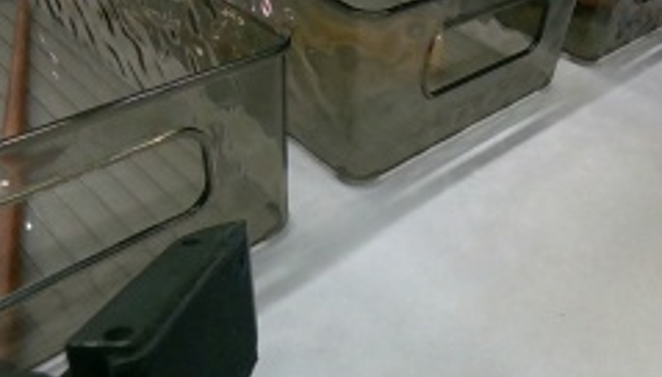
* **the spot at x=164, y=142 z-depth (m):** 0.17
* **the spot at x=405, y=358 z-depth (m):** 0.19
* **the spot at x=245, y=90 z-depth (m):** 0.18
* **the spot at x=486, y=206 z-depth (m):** 0.25
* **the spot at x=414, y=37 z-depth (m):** 0.22
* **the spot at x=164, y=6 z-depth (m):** 0.24
